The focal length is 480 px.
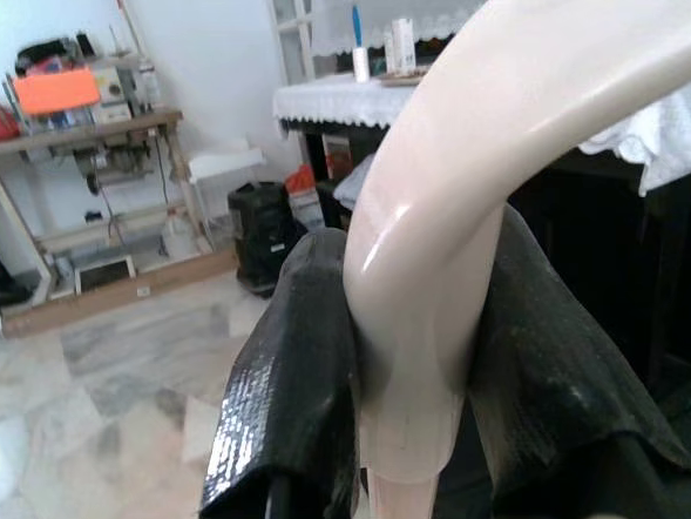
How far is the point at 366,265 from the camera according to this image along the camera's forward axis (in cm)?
6.2

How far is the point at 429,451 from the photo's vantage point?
0.324ft

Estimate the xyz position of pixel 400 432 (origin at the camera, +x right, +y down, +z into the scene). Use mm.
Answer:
(10, 31, 84)

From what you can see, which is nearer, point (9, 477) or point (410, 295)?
point (410, 295)

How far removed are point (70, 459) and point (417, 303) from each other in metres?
1.369

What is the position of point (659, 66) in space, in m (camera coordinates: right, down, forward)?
(0.042, -0.026, 0.063)

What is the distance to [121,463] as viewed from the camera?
1118 mm

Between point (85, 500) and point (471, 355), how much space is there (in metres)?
1.237

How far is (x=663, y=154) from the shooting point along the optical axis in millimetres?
618

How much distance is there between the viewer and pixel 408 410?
0.080m

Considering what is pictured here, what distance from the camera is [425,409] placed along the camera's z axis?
8.2cm

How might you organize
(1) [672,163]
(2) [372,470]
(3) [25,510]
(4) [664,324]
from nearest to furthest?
(2) [372,470] → (1) [672,163] → (4) [664,324] → (3) [25,510]

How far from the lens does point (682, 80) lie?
2.60 inches

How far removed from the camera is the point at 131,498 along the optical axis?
102.1 centimetres

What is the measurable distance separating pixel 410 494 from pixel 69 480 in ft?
4.142

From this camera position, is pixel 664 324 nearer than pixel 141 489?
Yes

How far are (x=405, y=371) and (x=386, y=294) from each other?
0.053ft

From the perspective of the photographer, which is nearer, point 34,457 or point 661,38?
point 661,38

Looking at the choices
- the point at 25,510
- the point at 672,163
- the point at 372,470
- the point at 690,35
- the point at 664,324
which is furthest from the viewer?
the point at 25,510

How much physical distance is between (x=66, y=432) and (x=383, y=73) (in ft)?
4.185

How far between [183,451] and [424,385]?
47.21 inches

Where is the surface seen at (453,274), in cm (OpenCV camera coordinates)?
(1.4, 0.2, 6.1)

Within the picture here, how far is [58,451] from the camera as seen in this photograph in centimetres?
118.6
